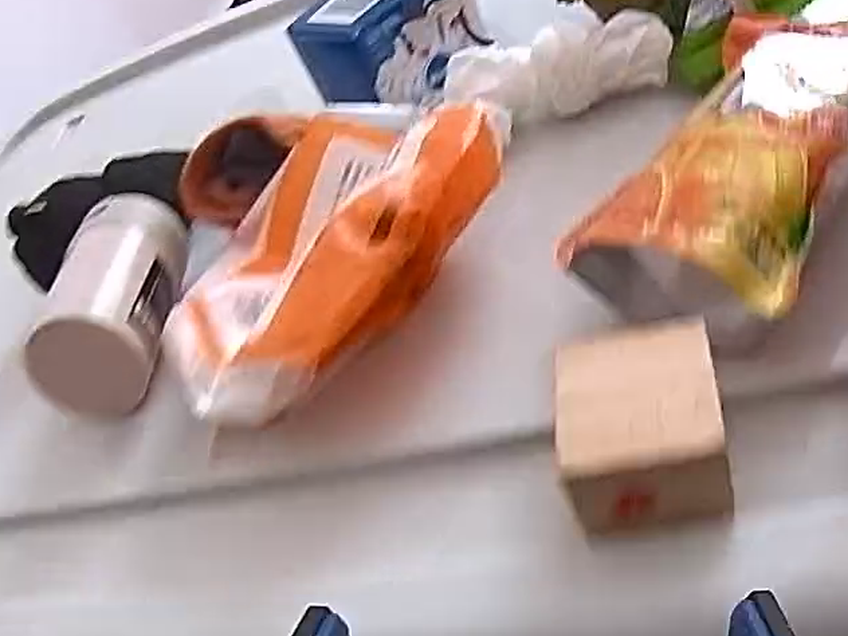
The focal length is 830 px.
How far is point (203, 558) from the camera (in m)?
0.223
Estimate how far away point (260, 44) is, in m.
0.446
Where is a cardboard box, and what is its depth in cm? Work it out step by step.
Pixel: (638, 409)
Endpoints: (623, 332), (652, 525)
Size in the image = sqrt((652 - 623)^2 + (525 - 332)^2) = 195 px
True size ≈ 4.3 cm
Depth = focal length * true size / size in the image = 830 * 4.3 / 195 = 18.3 cm
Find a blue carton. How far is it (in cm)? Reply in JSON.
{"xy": [377, 40], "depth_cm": 30.3}
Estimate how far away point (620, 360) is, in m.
0.180
